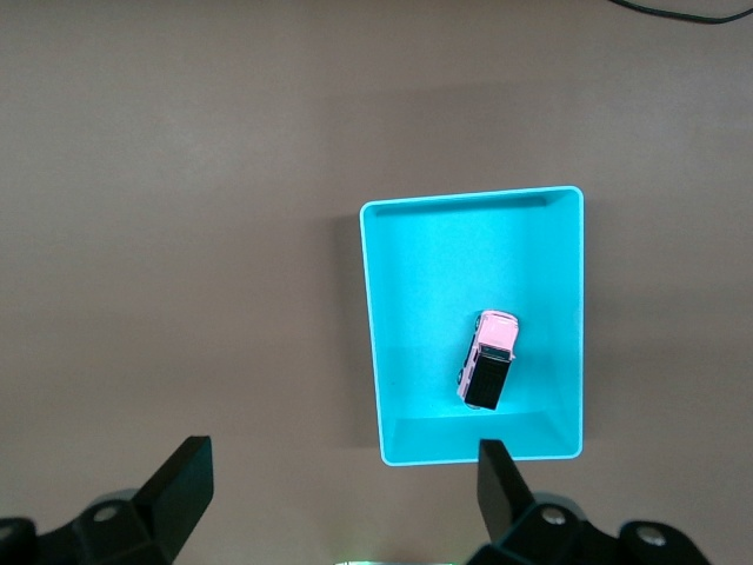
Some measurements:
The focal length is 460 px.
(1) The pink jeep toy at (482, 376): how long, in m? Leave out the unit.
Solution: 0.126
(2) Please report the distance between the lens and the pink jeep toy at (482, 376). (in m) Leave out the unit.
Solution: 0.570
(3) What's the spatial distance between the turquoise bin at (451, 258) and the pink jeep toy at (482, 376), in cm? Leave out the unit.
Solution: 15.6
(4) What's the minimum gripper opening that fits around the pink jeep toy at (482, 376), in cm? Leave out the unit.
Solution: 5.3
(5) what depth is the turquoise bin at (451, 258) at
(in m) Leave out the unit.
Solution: 0.598
